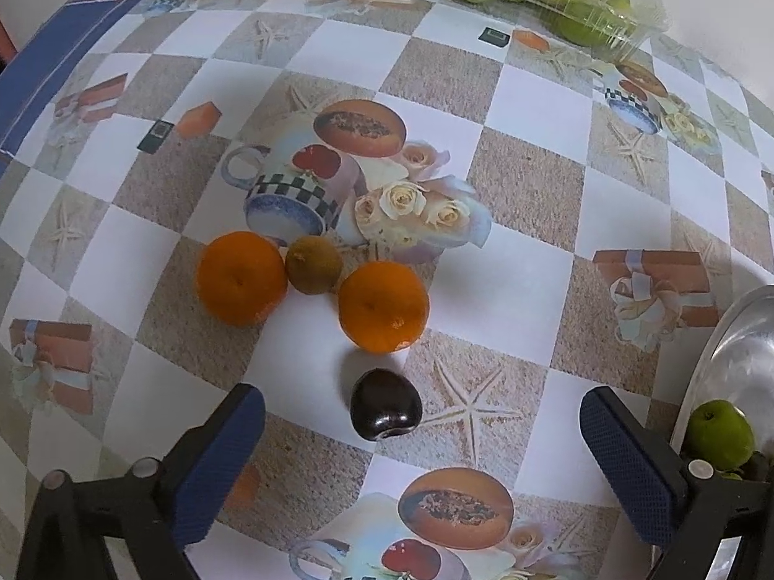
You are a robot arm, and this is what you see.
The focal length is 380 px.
- Seen from the camera, is the motion right or left when the hand shifts sideways from where the green fruit located at (x=720, y=436) is to where the dark fruit located at (x=386, y=405) is?
a) left
b) right
- a
- Would the test x > width / 2 evaluate to true for the green fruit located at (x=720, y=436)?
a) yes
b) no
- a
